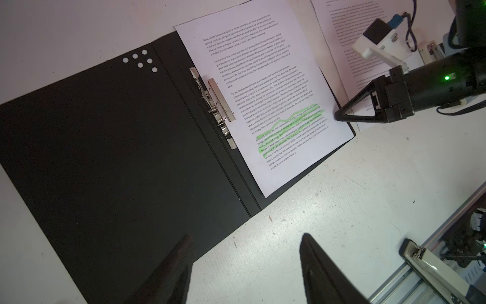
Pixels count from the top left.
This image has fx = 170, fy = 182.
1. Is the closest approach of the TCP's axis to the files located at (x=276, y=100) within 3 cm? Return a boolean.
false
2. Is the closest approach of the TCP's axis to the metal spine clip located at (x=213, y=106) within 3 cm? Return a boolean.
false
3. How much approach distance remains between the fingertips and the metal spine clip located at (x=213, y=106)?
Counting only the direction the gripper points, the metal spine clip located at (x=213, y=106) is ahead of the jaw tips by 22.2 cm.
